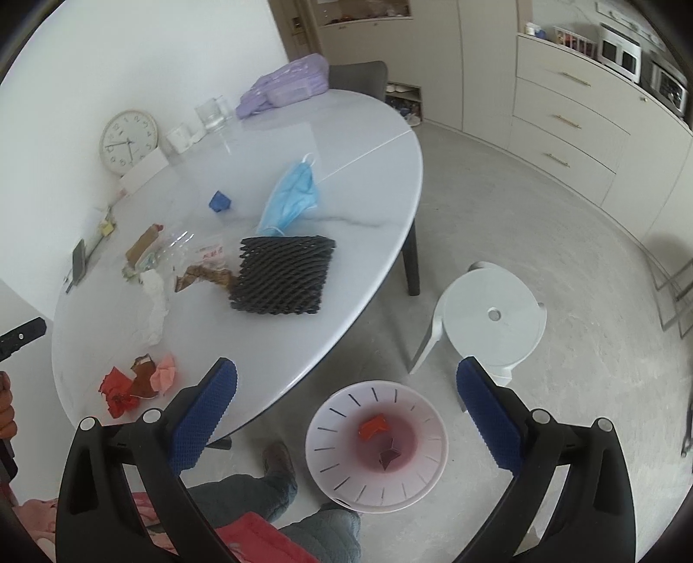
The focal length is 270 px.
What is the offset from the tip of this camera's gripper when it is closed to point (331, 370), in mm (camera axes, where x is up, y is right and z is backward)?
(-295, -54, -886)

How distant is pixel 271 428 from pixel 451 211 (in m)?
1.351

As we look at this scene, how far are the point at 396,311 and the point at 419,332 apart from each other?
0.435ft

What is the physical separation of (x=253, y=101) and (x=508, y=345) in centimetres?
102.9

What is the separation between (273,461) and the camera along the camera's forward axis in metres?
0.783

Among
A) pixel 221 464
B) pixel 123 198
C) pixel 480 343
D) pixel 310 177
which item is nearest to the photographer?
pixel 310 177

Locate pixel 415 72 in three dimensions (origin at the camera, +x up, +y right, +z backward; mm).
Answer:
(1681, 550, -1562)

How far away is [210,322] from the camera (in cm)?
32.5

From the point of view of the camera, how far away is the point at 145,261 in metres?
0.407

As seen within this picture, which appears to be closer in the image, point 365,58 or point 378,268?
point 378,268

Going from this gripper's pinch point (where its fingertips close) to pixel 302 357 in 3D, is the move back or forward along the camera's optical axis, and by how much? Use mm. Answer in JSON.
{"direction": "forward", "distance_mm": 147}

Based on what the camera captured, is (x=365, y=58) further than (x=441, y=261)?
Yes

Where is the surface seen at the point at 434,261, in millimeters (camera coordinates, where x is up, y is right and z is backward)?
(112, 407, -1178)

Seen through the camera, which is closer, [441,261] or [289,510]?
[289,510]

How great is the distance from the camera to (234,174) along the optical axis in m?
0.526

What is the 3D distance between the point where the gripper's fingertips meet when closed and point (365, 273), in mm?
195

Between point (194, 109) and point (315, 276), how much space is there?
2.977ft

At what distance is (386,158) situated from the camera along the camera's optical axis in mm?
435

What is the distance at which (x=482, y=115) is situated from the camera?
4.698 feet

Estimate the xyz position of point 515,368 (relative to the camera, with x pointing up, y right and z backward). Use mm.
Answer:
(-322, 660, -849)

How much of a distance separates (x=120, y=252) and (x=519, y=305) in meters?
1.022

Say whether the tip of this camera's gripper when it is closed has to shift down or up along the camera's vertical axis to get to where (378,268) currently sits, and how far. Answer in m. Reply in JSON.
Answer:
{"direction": "up", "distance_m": 0.057}

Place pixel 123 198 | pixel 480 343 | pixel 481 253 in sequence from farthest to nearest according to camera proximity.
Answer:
pixel 481 253
pixel 123 198
pixel 480 343

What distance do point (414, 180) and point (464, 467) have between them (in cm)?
92.0

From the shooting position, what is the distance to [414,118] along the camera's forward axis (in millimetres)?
1876

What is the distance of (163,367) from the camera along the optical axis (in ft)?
0.905

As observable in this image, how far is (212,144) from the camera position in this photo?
0.690 metres
